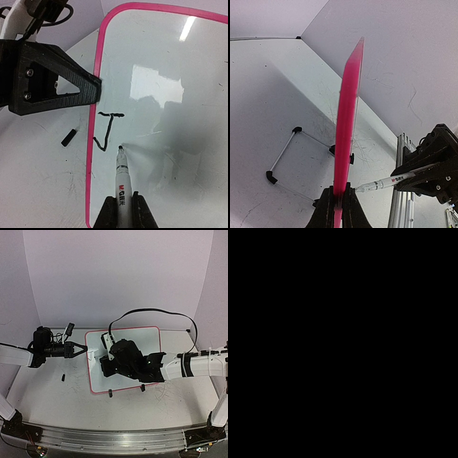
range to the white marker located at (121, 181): 9.8 cm
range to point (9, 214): 27.9 cm
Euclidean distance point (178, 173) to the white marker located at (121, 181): 6.4 cm
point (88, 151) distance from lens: 16.3 cm
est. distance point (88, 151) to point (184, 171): 9.0 cm
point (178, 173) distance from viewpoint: 13.5 cm
